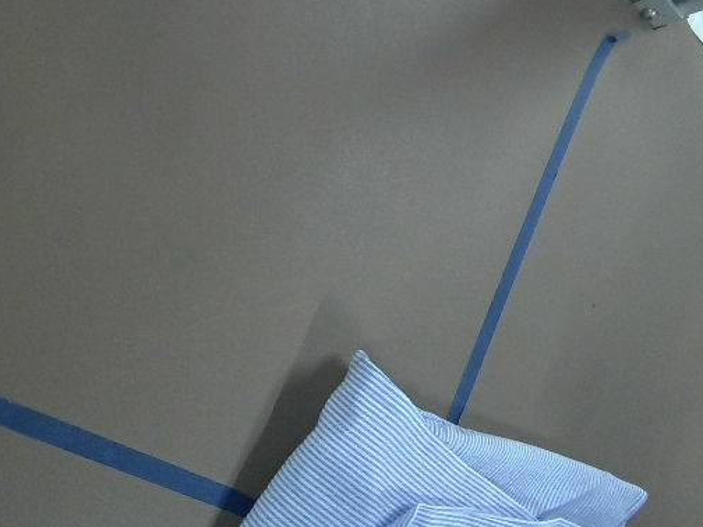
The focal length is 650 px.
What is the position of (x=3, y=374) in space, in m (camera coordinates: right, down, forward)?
(-0.133, 0.043, 0.245)

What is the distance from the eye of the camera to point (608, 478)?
40.1 cm

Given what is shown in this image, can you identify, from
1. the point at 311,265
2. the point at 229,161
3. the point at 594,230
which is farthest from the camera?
the point at 594,230

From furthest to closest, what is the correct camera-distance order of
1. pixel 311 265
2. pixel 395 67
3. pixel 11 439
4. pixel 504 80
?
pixel 504 80 > pixel 395 67 > pixel 311 265 > pixel 11 439

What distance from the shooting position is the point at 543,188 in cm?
39.1

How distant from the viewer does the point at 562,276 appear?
0.402m

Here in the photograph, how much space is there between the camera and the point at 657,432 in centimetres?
45.0

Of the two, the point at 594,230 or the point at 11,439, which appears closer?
the point at 11,439

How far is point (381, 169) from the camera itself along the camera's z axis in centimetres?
33.3

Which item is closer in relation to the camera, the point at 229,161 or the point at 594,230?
the point at 229,161

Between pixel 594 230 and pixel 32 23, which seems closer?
pixel 32 23

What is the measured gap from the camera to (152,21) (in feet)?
0.893

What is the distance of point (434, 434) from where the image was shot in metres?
0.328

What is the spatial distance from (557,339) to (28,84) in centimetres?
31.5

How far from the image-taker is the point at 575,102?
0.404 metres

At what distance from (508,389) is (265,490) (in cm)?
15.4

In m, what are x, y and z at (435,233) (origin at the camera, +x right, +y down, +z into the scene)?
(0.045, -0.016, 0.352)

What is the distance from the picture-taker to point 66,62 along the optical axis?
0.836 feet

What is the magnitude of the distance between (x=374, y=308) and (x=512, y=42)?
0.178 metres

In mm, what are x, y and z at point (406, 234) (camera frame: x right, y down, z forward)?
(29, -15, 342)

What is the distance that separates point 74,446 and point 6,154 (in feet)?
0.390

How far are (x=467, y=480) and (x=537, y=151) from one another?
0.192 metres

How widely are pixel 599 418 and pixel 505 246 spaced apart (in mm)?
136
